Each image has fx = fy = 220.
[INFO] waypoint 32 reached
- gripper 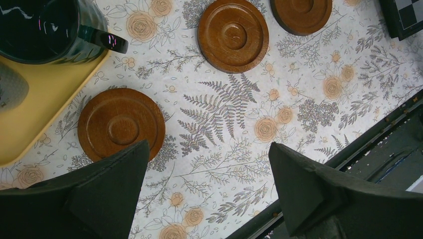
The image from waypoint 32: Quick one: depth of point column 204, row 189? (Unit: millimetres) 324 mm
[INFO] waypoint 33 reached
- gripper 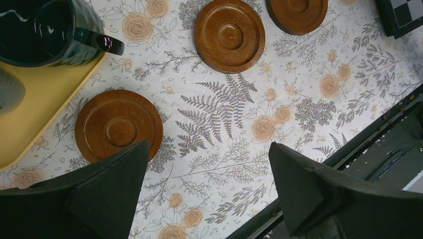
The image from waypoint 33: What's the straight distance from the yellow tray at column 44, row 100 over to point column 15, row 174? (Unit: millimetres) 98 mm
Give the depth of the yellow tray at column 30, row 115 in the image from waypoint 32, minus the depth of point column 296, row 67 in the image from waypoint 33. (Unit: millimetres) -95 mm
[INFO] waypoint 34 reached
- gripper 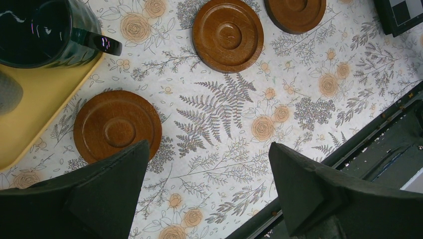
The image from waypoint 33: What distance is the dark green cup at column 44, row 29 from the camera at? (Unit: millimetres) 248 mm
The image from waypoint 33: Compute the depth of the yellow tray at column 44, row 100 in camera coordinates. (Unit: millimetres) 265 mm
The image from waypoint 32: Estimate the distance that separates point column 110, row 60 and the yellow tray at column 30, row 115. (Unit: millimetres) 118 mm
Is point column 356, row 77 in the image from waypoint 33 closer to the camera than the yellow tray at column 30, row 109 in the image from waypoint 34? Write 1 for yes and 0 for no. 0
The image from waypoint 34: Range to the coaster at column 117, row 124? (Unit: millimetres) 283 mm
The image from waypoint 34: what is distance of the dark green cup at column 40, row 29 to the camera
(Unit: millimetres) 243 mm
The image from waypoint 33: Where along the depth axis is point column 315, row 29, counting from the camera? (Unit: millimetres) 354 mm
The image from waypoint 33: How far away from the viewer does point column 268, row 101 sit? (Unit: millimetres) 346 mm
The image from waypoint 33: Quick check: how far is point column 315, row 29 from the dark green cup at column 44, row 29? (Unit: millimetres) 384 mm
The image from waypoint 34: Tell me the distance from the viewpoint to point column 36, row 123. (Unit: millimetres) 263 mm
